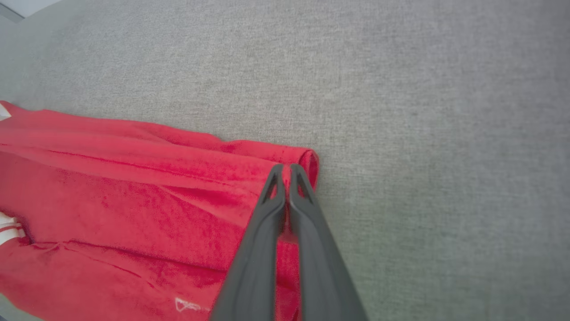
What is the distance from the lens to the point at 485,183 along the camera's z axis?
114mm

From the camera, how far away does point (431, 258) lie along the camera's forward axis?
113 mm

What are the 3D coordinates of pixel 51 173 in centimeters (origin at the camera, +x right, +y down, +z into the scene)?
(-22.3, 1.5, 19.8)

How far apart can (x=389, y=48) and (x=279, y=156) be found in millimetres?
106

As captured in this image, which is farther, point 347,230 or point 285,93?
point 285,93

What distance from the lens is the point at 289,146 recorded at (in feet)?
0.458

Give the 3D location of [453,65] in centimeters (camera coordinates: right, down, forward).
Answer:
(10.7, -5.8, 13.4)

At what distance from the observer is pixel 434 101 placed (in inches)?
5.14

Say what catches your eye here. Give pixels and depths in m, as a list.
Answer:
- garment [133, 191]: 0.172 m

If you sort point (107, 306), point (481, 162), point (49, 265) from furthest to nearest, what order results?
point (49, 265)
point (107, 306)
point (481, 162)

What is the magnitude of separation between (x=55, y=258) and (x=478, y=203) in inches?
12.19

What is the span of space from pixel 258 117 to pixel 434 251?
13.4 cm

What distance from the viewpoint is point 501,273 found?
10.4 centimetres

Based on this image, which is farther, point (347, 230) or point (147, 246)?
point (147, 246)

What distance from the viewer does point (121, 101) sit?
202 mm

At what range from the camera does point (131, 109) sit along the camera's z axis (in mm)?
195

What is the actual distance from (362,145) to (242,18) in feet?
0.513

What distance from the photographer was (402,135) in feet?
0.427
